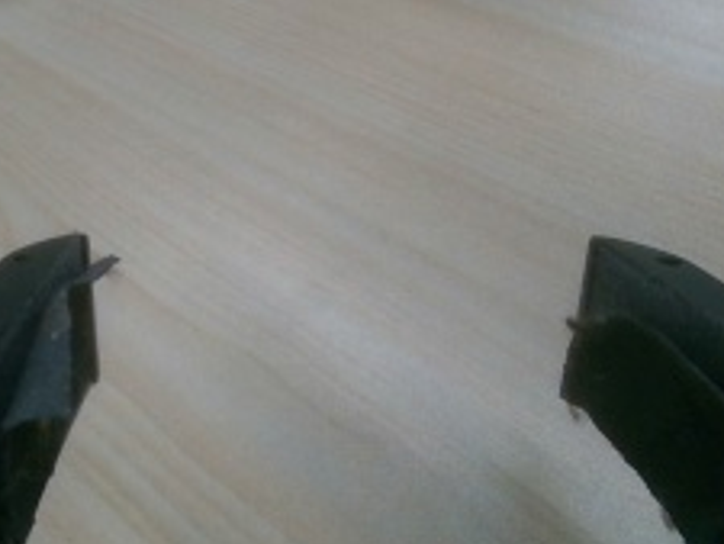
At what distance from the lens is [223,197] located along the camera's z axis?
0.168 m

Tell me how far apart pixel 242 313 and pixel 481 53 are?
0.095 metres

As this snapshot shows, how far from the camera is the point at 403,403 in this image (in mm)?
141

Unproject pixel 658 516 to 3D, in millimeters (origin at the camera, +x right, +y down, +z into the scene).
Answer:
(50, 42, 130)

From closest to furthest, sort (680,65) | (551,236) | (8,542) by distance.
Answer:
(8,542), (551,236), (680,65)

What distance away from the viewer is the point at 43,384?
0.249ft

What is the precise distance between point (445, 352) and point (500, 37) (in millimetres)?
92

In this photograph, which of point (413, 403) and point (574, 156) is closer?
point (413, 403)

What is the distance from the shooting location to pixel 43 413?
7.5 cm

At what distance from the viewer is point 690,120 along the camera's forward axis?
17.1 centimetres

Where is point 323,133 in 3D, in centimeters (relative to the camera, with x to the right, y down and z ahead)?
(-1.0, -3.5, 17.7)

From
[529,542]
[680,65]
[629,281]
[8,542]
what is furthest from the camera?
[680,65]

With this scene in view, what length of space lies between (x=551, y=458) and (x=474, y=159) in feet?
0.231

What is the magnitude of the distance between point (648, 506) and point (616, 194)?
66 mm

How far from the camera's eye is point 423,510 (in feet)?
0.431

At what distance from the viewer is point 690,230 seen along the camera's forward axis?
6.18 inches

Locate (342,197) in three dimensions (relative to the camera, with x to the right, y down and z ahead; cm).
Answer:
(-0.5, -1.8, 16.6)

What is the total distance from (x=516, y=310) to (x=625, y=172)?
44mm

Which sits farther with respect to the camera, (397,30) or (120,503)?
(397,30)

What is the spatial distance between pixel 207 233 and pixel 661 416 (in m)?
0.108

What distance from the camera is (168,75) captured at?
0.191 meters

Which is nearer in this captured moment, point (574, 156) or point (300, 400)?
point (300, 400)

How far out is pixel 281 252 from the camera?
160 millimetres
